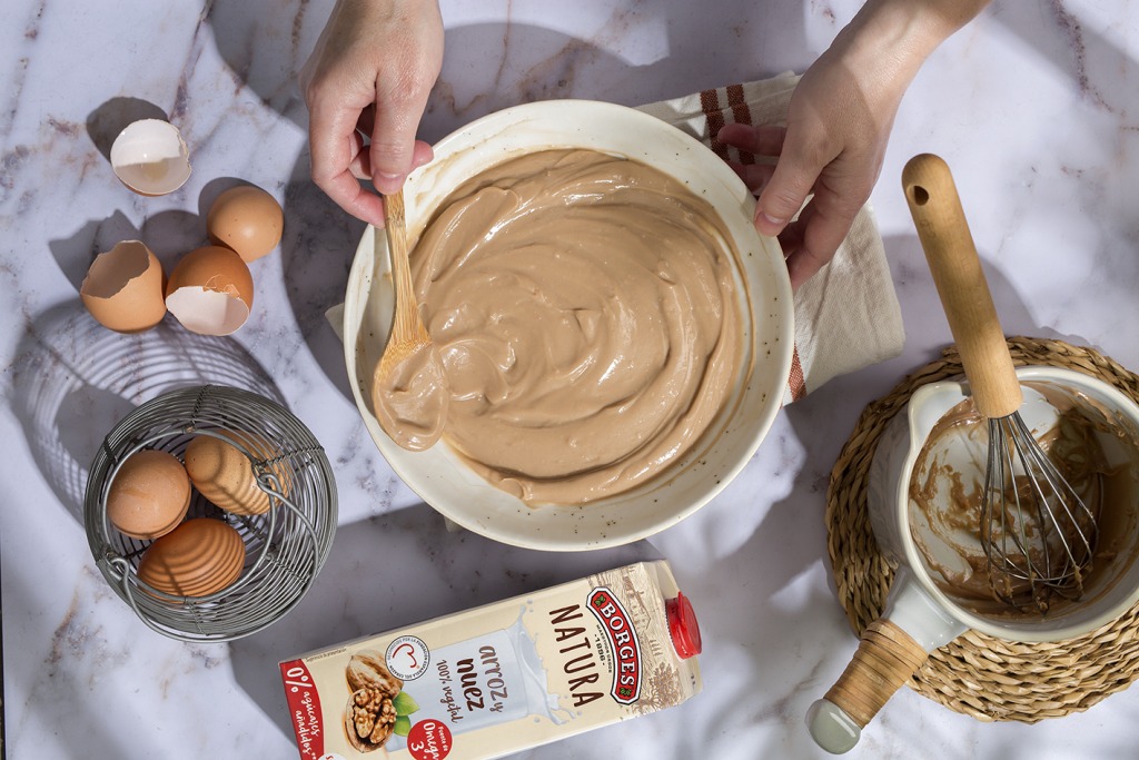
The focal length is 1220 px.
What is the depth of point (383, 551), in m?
0.73
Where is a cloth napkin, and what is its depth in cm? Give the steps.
Pixel: (842, 287)
Opposite edges: (686, 96), (883, 361)
Span in pixels = sqrt((883 - 686)^2 + (361 - 96)^2) = 330 px
Physical span ≈ 19.0 cm
Depth = focal length * physical span / span in pixels = 1220 * 19.0 / 330 = 70.2 cm
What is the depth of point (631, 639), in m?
0.69
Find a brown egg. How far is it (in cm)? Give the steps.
Pixel: (194, 559)
Opposite edges: (138, 574), (244, 544)
Span in pixels = sqrt((244 - 138)^2 + (574 - 544)^2) = 110 px
Physical span ≈ 6.0 cm
Depth = focal length * physical span / span in pixels = 1220 * 6.0 / 110 = 66.5 cm
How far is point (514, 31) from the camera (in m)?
0.73
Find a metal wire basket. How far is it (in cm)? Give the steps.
Pixel: (263, 535)
Opposite edges: (217, 385), (228, 638)
Span in pixels = sqrt((228 - 217)^2 + (638 - 385)^2) = 253 px
Physical span ≈ 14.4 cm
Depth = focal length * physical span / span in pixels = 1220 * 14.4 / 253 = 69.4 cm
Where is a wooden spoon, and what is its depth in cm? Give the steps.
Pixel: (408, 354)
Opposite edges: (394, 193), (417, 450)
Span in pixels = sqrt((417 - 394)^2 + (450 - 193)^2) = 258 px
Physical span ≈ 13.7 cm
Depth = focal length * physical span / span in pixels = 1220 * 13.7 / 258 = 64.8 cm
